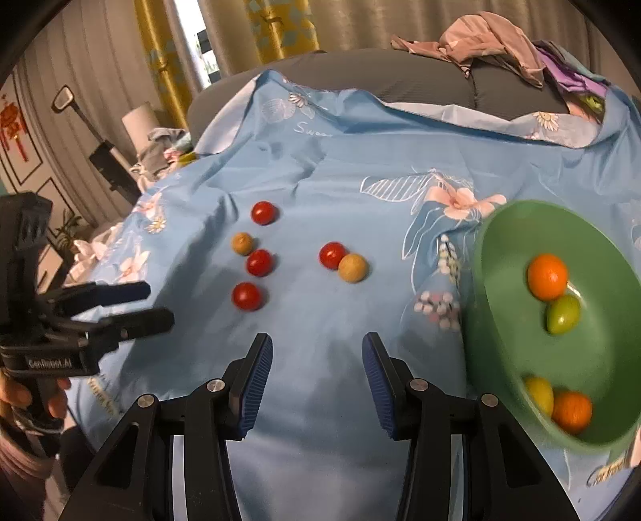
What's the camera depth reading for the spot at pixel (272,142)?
roughly 46.2 cm

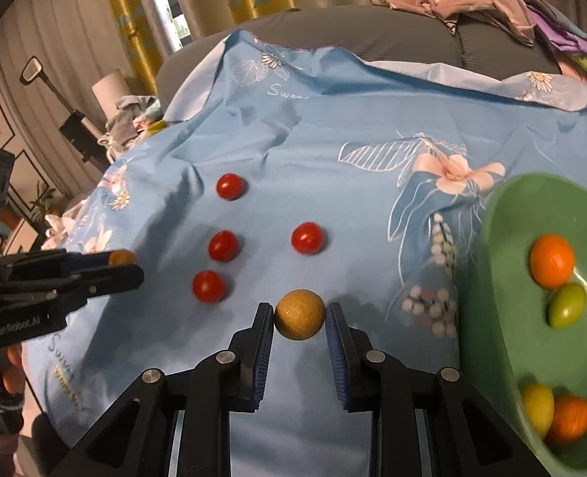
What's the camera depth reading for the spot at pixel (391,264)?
roughly 18.5 cm

